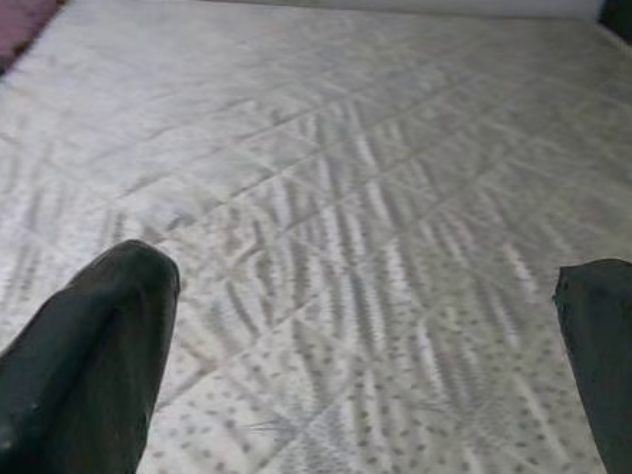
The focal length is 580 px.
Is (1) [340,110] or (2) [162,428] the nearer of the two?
(2) [162,428]

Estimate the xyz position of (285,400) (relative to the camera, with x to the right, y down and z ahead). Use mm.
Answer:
(-26, 143, 506)

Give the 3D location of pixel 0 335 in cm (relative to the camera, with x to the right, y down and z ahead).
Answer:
(-29.3, 9.2, 54.0)

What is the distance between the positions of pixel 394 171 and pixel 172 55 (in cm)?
51.7

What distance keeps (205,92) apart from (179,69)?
0.333ft

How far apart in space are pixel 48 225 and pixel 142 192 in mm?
119

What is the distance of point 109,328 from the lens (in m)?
0.072

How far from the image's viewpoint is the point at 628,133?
0.998 m

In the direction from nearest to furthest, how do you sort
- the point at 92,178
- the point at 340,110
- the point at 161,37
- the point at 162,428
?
the point at 162,428
the point at 92,178
the point at 340,110
the point at 161,37

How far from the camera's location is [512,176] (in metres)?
0.847

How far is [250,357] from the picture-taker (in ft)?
1.776

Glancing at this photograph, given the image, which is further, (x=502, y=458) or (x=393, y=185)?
(x=393, y=185)

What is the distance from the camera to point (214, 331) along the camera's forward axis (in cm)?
56.5

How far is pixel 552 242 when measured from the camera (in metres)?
0.728

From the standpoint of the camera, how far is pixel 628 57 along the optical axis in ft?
4.222

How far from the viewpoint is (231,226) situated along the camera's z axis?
27.37 inches

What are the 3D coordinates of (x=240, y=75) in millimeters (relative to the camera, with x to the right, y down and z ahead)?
(-134, -287, 1041)

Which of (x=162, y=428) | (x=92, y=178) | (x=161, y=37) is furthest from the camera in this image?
(x=161, y=37)

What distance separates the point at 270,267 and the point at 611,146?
64.4 centimetres

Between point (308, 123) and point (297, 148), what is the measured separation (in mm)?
81

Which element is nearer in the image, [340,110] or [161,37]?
[340,110]

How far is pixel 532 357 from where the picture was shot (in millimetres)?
571

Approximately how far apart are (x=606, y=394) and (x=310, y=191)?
687mm
